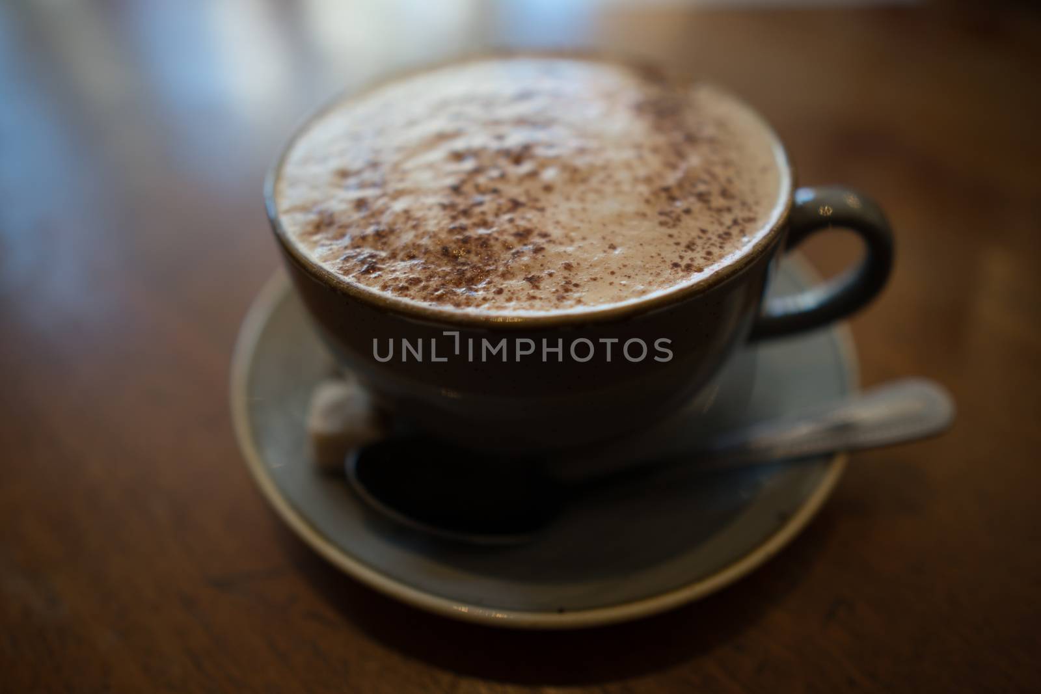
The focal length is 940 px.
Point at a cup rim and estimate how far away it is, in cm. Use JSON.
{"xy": [526, 317], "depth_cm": 17.6}
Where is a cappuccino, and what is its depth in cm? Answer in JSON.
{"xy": [529, 185], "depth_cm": 21.0}
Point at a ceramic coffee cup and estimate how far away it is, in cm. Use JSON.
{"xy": [557, 353], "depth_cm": 18.1}
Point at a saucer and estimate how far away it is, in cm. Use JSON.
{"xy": [585, 536], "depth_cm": 21.0}
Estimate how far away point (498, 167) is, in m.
0.216
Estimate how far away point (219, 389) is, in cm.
26.1
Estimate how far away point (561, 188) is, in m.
0.209
